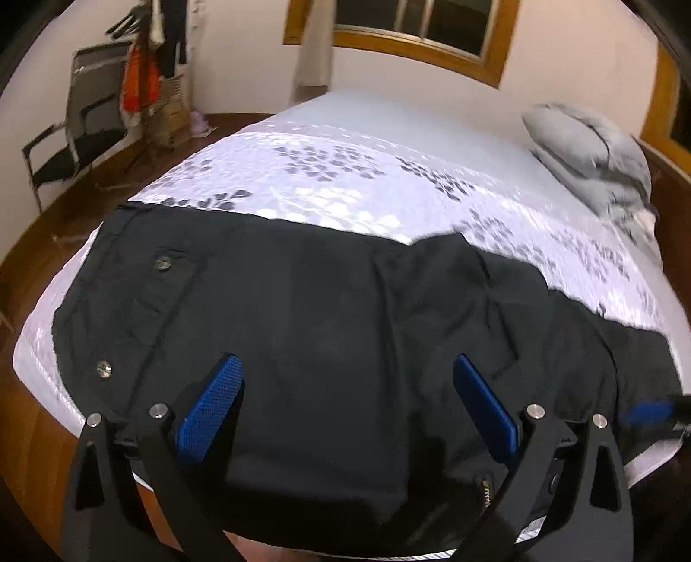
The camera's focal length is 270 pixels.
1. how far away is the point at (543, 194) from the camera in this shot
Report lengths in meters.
0.669 m.
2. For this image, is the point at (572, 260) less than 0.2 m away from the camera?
No.
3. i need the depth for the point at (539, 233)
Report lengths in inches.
17.1 in.
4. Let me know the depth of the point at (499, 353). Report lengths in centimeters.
18.9 cm.
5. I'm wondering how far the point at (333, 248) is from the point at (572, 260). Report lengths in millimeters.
489 mm.
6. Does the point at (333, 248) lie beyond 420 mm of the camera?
No.
